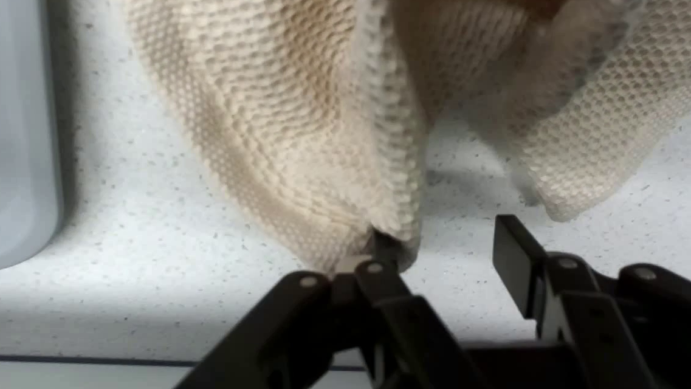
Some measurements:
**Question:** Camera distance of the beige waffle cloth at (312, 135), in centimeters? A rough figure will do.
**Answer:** About 16 cm.

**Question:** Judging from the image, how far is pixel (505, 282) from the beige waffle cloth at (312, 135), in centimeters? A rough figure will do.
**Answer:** Somewhere around 9 cm.

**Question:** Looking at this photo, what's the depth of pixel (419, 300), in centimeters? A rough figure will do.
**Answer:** Somewhere near 10 cm.

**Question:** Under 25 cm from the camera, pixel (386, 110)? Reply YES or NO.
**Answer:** YES.

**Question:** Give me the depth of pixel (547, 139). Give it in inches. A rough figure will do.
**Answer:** Approximately 7 in.

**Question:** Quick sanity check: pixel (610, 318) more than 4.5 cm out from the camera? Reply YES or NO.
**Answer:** YES.

